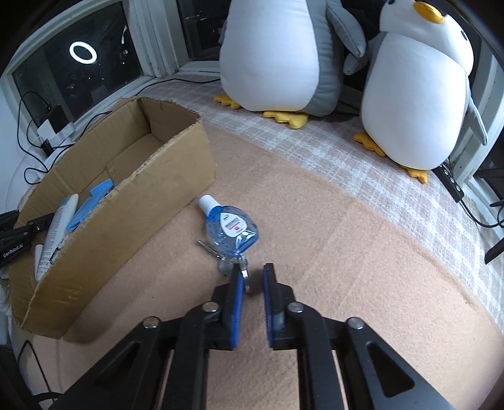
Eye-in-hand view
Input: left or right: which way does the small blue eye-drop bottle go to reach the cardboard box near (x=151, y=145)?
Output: Left
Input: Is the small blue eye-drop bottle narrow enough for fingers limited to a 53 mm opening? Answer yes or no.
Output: Yes
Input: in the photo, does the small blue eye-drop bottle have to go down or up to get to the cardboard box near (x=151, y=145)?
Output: Up
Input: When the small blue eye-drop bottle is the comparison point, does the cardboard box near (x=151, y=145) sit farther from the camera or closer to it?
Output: Farther
